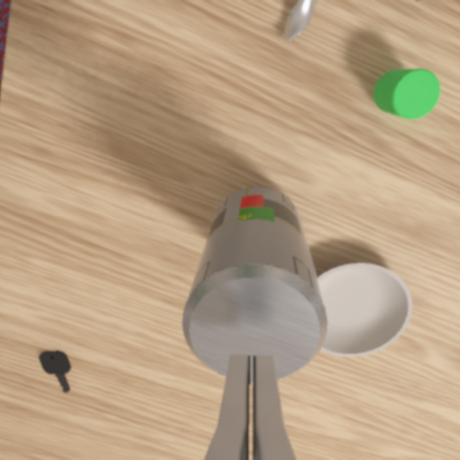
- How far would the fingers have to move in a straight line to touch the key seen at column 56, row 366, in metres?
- 0.27 metres.
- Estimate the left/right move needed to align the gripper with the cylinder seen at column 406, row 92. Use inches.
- Right by 3 inches.
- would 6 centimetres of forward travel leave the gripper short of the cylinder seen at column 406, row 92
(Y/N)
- Y.
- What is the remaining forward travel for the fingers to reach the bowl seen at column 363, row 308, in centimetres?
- 14 centimetres.
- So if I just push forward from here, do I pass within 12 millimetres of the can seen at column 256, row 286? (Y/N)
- N.
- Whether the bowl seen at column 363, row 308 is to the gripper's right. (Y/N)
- Y.
